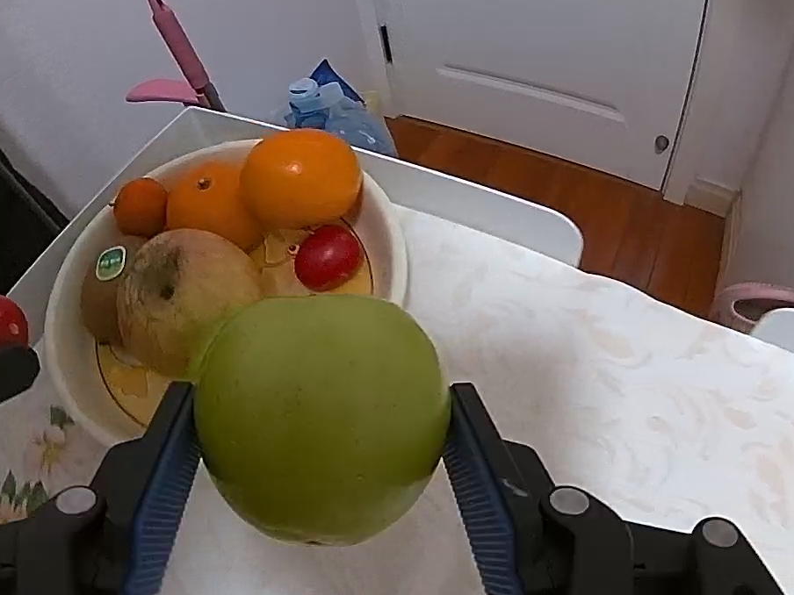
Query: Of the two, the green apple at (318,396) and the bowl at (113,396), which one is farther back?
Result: The bowl.
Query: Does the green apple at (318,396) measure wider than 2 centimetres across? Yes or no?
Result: Yes.
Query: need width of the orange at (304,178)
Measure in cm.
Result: 5.9 centimetres.
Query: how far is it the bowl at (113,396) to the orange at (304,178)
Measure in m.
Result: 0.151 metres.
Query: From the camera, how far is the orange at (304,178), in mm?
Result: 251 millimetres.
